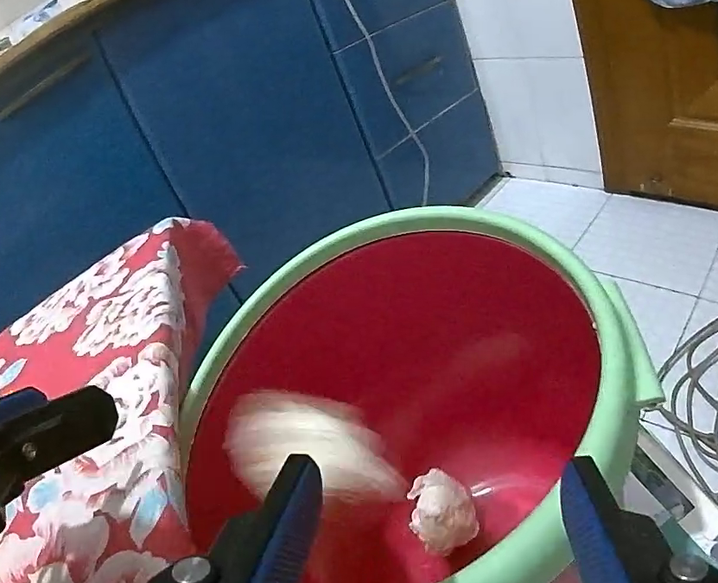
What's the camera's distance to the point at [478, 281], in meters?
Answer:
Looks like 0.312 m.
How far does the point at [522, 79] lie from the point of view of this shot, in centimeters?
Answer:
I'd estimate 113.5 cm.
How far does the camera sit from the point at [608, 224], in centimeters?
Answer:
It's roughly 107.8 cm from the lens.
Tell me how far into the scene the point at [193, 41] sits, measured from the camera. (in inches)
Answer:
Its depth is about 29.3 in.
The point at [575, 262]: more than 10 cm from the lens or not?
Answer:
yep
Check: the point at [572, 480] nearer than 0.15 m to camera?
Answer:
yep
